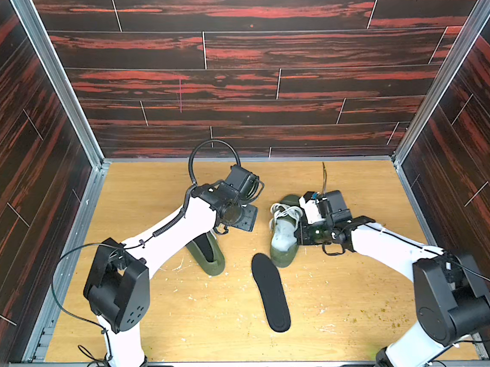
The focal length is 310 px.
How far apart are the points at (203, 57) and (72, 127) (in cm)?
53.6
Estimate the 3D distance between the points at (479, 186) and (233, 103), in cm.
74.4
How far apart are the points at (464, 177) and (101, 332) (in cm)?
99.9
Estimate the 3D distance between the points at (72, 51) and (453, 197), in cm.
121.1
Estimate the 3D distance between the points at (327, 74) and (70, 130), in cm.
88.0
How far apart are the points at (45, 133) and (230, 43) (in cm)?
59.9
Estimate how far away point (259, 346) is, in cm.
81.0
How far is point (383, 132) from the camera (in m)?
1.163
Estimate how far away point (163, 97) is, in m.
1.025
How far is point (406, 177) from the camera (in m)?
1.228
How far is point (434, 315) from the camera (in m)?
0.476
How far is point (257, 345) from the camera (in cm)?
81.1
